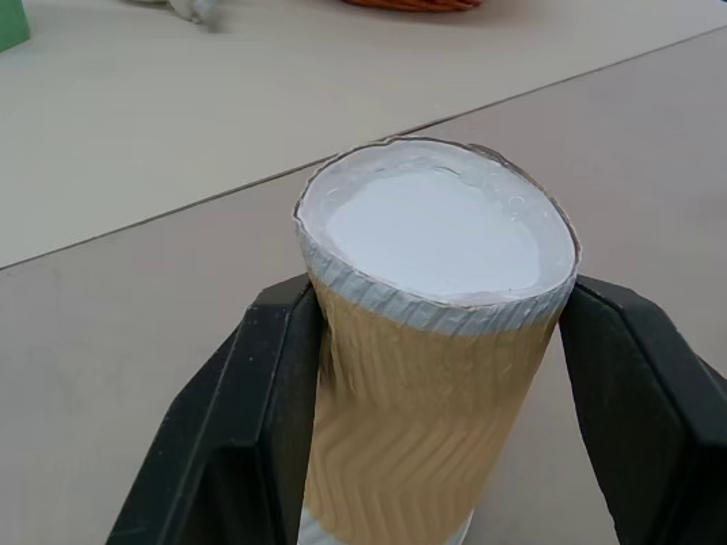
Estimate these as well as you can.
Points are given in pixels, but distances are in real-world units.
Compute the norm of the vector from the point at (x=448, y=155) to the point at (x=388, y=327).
4.9 cm.
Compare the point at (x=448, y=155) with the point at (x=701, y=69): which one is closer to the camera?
The point at (x=448, y=155).
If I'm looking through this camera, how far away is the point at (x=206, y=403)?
6.7 cm.
